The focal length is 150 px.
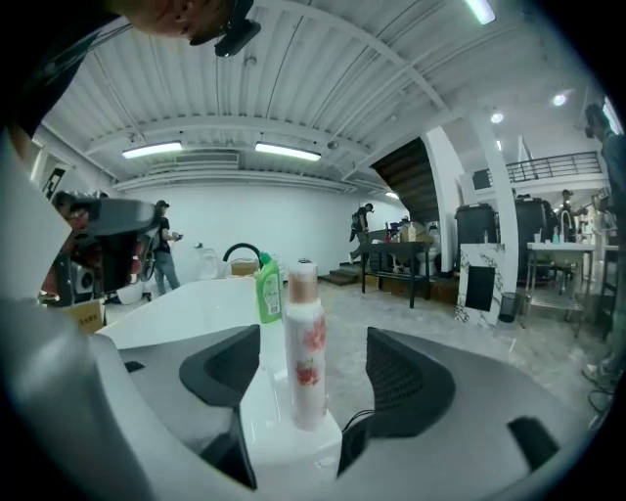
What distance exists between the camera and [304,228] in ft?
12.189

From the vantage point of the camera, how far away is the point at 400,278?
1901 mm

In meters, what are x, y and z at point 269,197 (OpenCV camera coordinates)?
(-1.075, -1.292, 3.319)

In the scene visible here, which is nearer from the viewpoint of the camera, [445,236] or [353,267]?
[445,236]

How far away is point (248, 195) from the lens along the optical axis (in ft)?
10.214

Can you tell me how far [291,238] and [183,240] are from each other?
2.471m

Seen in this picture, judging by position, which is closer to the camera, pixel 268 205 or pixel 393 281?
pixel 393 281

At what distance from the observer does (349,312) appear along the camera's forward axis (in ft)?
6.000

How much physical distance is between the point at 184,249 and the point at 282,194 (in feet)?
8.397

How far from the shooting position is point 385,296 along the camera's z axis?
2266mm

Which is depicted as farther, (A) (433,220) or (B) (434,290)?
(A) (433,220)

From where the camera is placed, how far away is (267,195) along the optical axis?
330.1cm

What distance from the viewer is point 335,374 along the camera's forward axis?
2.764 feet

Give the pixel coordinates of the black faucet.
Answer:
(242, 245)

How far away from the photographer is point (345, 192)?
4.174 metres

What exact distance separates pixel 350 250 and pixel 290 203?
2.236 m

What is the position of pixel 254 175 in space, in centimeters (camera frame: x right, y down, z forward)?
(-124.8, -158.2, 275.9)

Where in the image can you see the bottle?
[303, 342]

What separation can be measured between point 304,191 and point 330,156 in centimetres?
113.6
